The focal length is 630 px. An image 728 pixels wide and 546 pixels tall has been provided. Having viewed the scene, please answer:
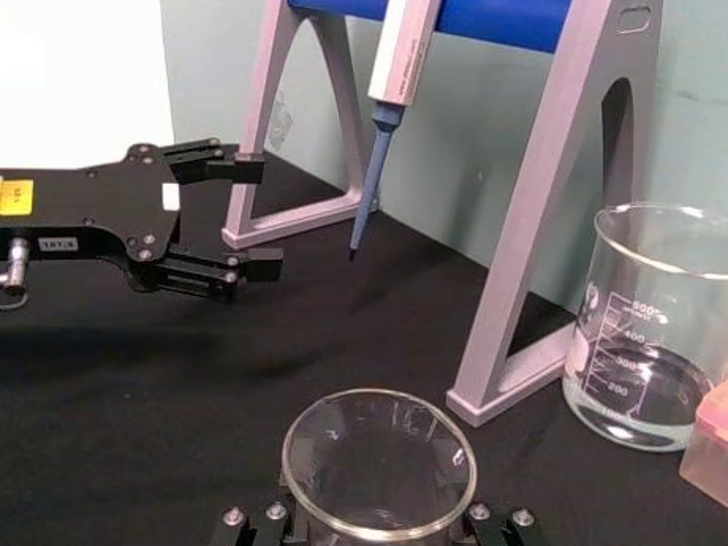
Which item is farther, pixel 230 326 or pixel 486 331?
pixel 230 326

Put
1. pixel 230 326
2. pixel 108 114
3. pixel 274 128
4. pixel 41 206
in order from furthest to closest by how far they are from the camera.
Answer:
pixel 108 114 > pixel 274 128 > pixel 230 326 > pixel 41 206

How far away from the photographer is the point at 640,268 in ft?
1.031

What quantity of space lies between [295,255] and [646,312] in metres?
0.308

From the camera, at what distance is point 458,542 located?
0.141 meters

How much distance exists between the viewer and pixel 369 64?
1.971 feet

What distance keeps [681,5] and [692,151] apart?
8.6 cm

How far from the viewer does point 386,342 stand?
44.0cm

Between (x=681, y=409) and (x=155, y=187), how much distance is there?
0.305 m

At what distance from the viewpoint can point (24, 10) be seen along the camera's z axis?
872 mm

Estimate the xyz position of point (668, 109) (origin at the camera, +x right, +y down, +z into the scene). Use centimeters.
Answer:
(18.9, -10.1, 38.9)

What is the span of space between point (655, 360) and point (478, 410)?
0.325 ft

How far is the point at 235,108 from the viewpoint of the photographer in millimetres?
859

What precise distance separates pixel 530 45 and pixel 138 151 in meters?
0.219

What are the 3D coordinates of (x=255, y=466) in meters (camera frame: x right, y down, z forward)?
(-0.058, 0.103, 0.332)

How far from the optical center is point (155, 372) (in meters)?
0.396

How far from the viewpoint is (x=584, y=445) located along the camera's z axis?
1.179 feet

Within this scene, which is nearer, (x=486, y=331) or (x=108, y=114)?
(x=486, y=331)

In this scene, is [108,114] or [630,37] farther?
[108,114]

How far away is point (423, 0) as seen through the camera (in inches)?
14.06

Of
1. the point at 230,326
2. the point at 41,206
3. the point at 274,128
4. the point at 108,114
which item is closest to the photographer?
the point at 41,206

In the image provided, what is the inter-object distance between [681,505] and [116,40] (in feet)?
3.196

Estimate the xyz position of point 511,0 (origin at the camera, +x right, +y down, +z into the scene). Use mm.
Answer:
(80, -148, 337)
